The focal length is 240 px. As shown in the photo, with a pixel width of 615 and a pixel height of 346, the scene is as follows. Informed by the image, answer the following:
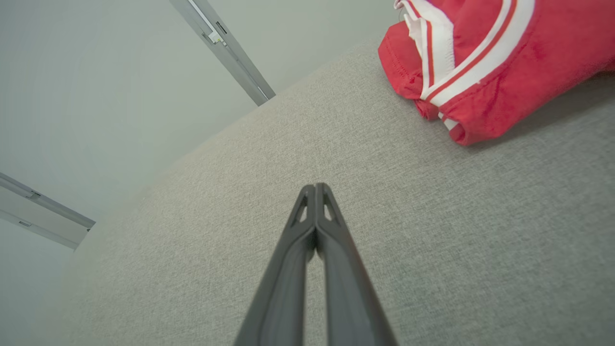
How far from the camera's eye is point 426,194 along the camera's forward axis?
163mm

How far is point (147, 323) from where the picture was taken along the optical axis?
23.0 cm

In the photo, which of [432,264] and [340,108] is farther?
[340,108]

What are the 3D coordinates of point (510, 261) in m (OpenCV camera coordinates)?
(0.106, 0.047, 0.122)

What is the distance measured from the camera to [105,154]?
0.855 metres

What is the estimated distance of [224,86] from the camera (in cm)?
73.9

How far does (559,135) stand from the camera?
14.2 cm

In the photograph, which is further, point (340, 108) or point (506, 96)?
point (340, 108)

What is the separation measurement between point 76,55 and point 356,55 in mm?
791

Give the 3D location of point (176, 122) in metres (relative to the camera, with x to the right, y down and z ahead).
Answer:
(-0.447, -0.170, 0.799)

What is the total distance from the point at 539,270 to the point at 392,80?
0.192 meters

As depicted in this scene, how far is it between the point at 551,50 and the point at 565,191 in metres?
0.082

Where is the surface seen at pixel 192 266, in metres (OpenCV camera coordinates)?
(-0.118, 0.096, 0.240)

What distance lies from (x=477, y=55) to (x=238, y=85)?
703 mm

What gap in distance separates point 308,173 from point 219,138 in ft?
0.885

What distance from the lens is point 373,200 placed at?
180 mm

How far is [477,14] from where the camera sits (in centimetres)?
15.7

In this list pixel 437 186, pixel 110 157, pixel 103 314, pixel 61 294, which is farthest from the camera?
pixel 110 157

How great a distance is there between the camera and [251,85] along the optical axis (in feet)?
2.448

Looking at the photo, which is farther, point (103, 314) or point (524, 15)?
point (103, 314)

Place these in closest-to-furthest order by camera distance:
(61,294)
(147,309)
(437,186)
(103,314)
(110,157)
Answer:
(437,186)
(147,309)
(103,314)
(61,294)
(110,157)

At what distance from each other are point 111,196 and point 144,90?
56.1 cm

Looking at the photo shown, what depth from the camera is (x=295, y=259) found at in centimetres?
6.9
